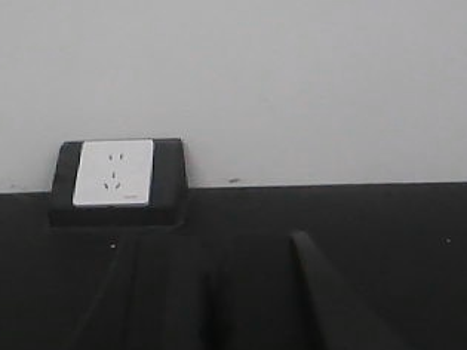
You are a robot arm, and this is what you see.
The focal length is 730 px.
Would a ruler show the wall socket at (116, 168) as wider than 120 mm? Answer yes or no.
no

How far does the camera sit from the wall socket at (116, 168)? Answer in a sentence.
The wall socket at (116, 168) is at a depth of 827 mm.

